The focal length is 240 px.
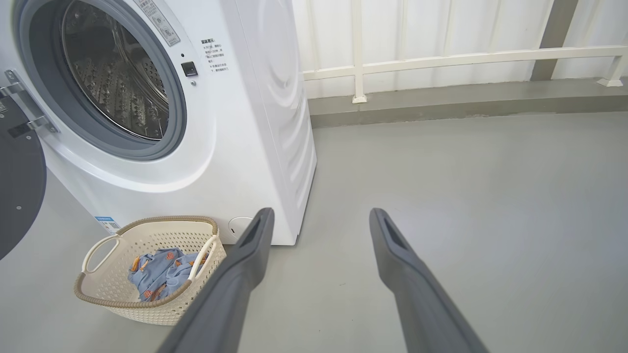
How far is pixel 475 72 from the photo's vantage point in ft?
3.743

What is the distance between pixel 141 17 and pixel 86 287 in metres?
0.521

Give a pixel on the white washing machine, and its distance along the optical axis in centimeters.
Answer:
[245, 123], 40.7 centimeters

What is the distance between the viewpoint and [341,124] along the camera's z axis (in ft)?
3.734

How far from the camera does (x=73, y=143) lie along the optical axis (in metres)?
0.508

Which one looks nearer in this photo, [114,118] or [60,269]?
[114,118]

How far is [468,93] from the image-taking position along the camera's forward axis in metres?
1.078

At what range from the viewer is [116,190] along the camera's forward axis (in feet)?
1.837

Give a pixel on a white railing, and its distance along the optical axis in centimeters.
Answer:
(441, 59), 102.0 centimeters

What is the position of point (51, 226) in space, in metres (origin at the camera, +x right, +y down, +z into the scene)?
(-0.987, 0.185, 0.858)

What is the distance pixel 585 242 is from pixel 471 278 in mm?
274

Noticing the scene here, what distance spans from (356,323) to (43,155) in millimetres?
723

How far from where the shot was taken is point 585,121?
2.890 feet

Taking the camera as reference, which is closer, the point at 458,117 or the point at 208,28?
the point at 208,28

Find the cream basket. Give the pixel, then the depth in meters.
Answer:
(108,289), 0.515 meters

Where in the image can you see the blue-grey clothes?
(157, 274)

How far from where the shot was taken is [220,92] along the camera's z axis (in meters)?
0.380

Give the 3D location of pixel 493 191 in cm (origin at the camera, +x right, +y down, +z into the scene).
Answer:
(49.4, 4.1, 66.9)

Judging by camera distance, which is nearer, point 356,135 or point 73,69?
point 73,69

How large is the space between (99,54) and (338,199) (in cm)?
69.4

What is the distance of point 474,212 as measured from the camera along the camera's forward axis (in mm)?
622
